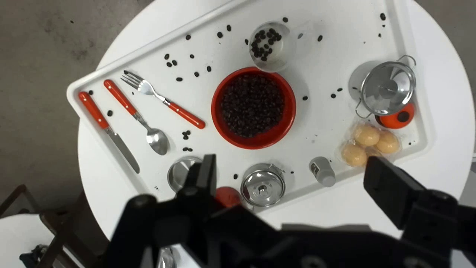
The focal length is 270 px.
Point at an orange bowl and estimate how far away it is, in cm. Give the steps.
Pixel: (273, 137)
Edges: (213, 97), (293, 121)
Size in pixels = √((293 − 213)² + (121 − 97)²) = 84 px
Actual size ≈ 15.9 cm
Distance from the camera = focal length × actual size / size in pixels = 270 × 15.9 / 84 = 51.1 cm
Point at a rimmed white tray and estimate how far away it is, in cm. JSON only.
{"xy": [327, 126], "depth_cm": 58.0}
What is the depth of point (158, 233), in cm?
10.4
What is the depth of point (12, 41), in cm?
120.3
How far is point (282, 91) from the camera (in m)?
0.53
